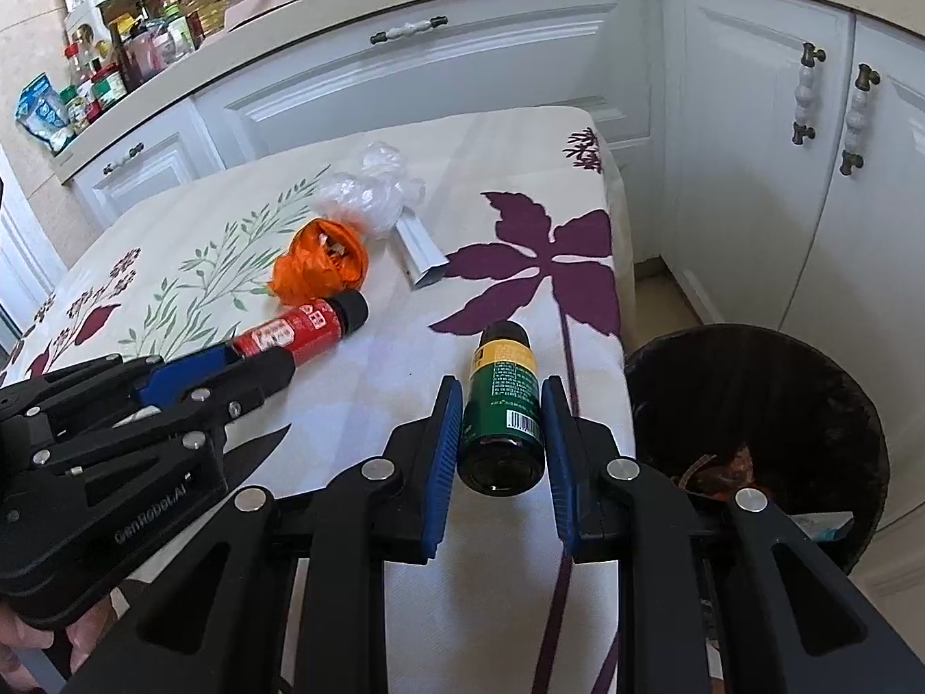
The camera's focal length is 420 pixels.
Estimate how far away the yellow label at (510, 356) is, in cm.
13.3
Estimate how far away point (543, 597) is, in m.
0.10
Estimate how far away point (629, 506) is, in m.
0.07
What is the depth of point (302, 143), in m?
0.63
